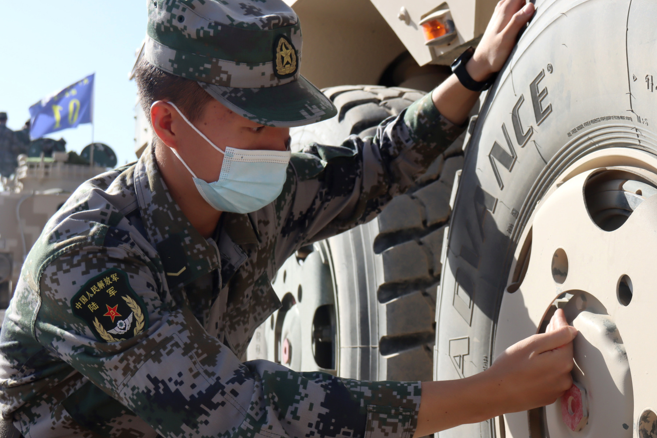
Q1. What is the distance between the camouflage sleeve cuff at column 391, row 422 and the blue surgical face mask at column 241, row 176, measured point to point?
A1. 0.38 m

Q2. How much distance separates the camera from the spot at column 314, row 390?
A2. 1.29 m

Q3. Determine whether the spot at column 588, row 128 is positioned farther from the camera than the soldier's collar. (Y/N)
A3. N

Q4. From the camera's point of view, is the blue surgical face mask more than 0.7 m away? (Y/N)
A4. Y

Q5. Tell me the distance from the viewpoint to the camouflage sleeve cuff at column 391, row 422.
A5. 1.29 m

Q6. Measure how far the soldier's collar at column 170, row 226 and the camouflage cap at column 232, row 45 are from each other.
A6. 0.24 m

Q7. Does the camouflage cap fall at a range of less than 0.61 m from the camera? (Y/N)
A7. N

